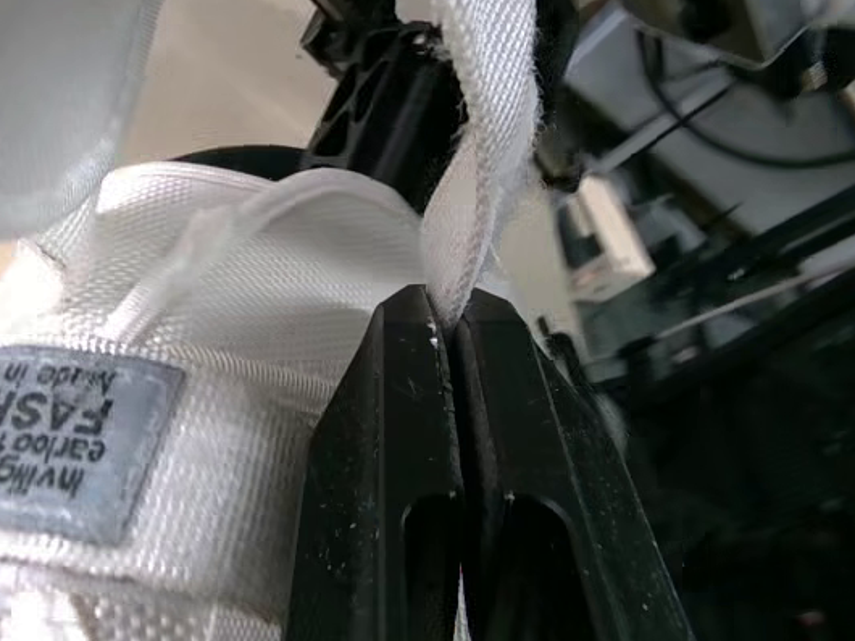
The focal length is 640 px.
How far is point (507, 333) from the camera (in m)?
0.073
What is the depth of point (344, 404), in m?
0.065
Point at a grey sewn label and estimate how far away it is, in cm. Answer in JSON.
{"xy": [10, 435], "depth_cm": 6.2}
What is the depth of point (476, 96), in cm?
6.8
